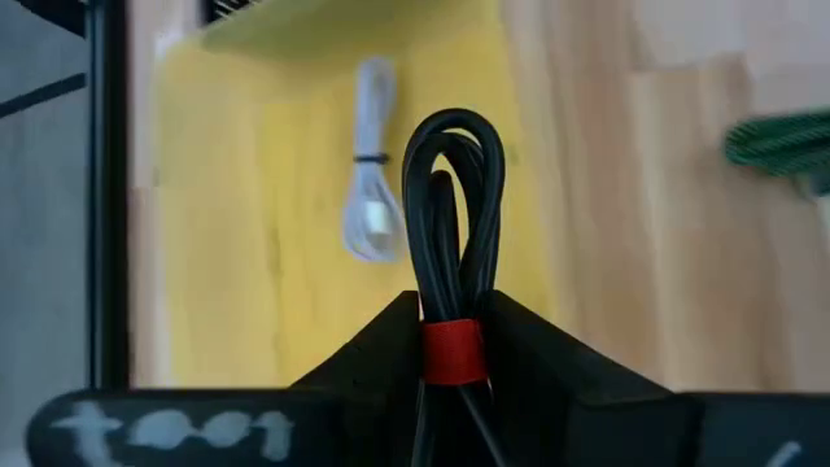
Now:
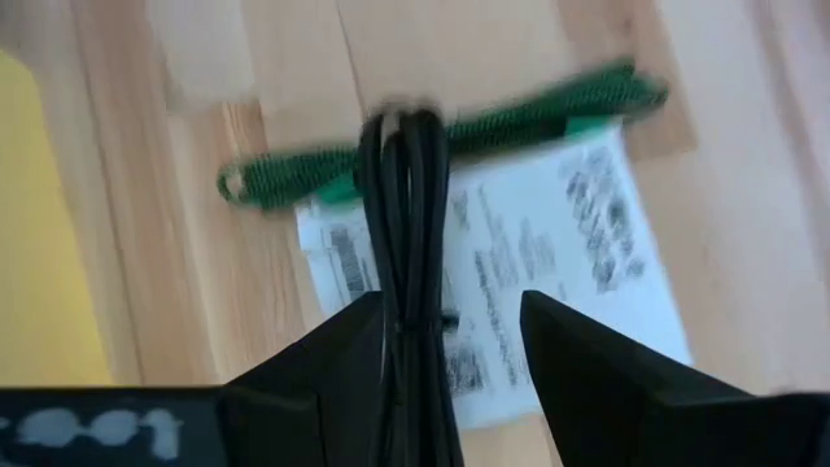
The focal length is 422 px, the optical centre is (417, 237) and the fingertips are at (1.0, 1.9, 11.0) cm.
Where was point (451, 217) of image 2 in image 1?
out of view
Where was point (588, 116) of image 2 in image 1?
out of view
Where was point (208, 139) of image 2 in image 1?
[678, 98]
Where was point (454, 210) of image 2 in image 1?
out of view
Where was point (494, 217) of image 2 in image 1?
out of view
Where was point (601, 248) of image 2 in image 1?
out of view
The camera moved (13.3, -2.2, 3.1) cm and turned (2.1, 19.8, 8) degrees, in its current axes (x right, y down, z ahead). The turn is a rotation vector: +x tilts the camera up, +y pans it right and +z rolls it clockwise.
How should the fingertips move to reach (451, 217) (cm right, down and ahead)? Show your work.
In image 1: out of view, so can't triangulate
Depth ~ 14.5 cm
Right of the camera = (x - centre x) * depth / focal length = (451 - 417) * 14.5 / 422 = 1.2 cm
Down from the camera = (y - centre y) * depth / focal length = (217 - 237) * 14.5 / 422 = -0.7 cm
From the fingertips = (right, down, depth) - fingertips = (1.2, -0.7, 14.5) - (1.0, 1.9, 11.0) = (0.2, -2.6, 3.5) cm
Between the fingers? no
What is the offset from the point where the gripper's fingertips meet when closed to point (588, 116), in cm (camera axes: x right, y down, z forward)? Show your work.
In image 1: out of view, so can't triangulate
Depth ~ 16.0 cm
Right of the camera = (x - centre x) * depth / focal length = (588 - 417) * 16.0 / 422 = 6.5 cm
Down from the camera = (y - centre y) * depth / focal length = (116 - 237) * 16.0 / 422 = -4.6 cm
From the fingertips = (right, down, depth) - fingertips = (6.5, -4.6, 16.0) - (1.0, 1.9, 11.0) = (5.5, -6.5, 5.0) cm
Between the fingers? no
